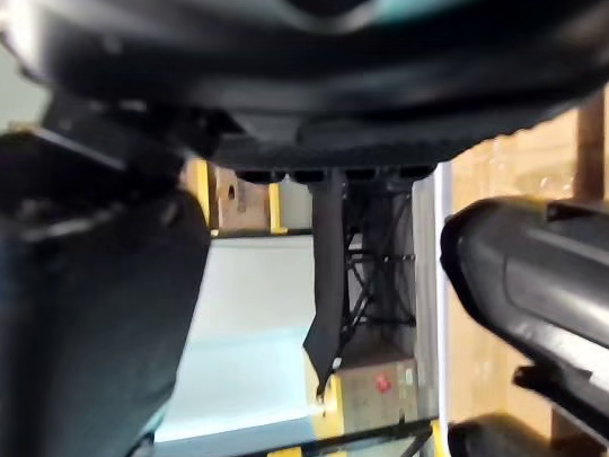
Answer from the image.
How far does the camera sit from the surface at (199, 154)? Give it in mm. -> Approximately 66 mm
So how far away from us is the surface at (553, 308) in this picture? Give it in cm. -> Approximately 20.0 cm
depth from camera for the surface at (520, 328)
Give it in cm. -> Approximately 22.6 cm
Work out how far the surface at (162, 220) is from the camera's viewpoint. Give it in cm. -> Approximately 6.2 cm
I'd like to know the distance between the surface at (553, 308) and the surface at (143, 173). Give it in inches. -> Approximately 9.0 in
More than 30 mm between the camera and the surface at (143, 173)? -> Yes
